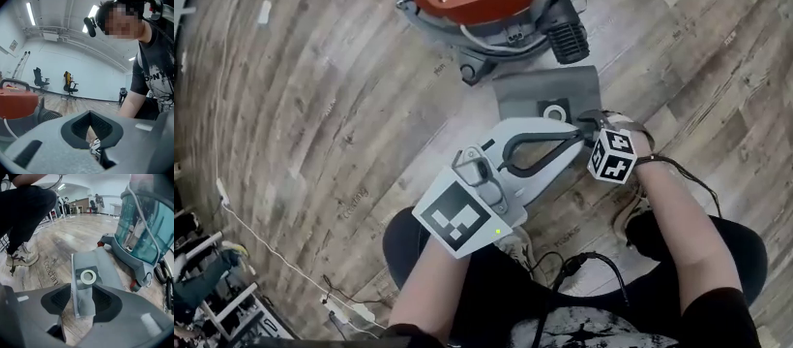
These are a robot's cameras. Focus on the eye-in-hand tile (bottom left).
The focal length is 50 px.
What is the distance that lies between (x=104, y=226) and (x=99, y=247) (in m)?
0.63

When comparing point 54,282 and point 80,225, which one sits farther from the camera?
point 80,225

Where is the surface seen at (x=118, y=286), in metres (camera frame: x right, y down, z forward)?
(0.130, 0.104, 0.188)

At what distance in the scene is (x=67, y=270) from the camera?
0.777 feet

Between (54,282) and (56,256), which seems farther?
(56,256)

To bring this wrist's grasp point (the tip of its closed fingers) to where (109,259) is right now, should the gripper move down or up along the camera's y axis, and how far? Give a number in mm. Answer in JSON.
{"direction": "up", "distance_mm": 55}

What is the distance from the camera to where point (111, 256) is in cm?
29.9

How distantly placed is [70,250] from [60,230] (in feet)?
1.68

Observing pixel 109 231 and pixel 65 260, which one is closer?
pixel 65 260

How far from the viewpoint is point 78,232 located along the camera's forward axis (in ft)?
1.72

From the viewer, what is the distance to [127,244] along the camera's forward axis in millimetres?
192

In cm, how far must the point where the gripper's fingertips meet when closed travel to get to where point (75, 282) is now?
10.9

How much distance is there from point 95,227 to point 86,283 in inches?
29.28

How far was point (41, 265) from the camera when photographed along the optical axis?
247mm

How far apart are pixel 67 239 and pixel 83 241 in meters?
0.16

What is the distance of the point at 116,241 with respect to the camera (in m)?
0.23

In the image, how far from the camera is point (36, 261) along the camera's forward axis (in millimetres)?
260

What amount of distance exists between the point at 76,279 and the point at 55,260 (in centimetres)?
18.0

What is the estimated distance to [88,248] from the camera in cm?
34.3

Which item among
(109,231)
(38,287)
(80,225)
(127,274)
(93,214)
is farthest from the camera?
(93,214)

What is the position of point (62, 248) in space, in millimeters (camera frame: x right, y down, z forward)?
(-182, -97, 346)

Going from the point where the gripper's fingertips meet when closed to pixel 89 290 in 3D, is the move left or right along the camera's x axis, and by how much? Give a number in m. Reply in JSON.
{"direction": "right", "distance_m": 0.030}

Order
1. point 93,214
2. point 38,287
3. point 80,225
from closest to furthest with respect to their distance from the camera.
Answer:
point 38,287 → point 80,225 → point 93,214

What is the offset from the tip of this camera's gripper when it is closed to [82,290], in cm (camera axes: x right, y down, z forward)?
(0.2, 6.6, 7.8)

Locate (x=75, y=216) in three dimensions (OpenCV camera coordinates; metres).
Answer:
(-0.435, -1.860, 1.698)

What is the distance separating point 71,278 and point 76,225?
2.741 ft

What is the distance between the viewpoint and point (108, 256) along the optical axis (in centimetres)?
29.2
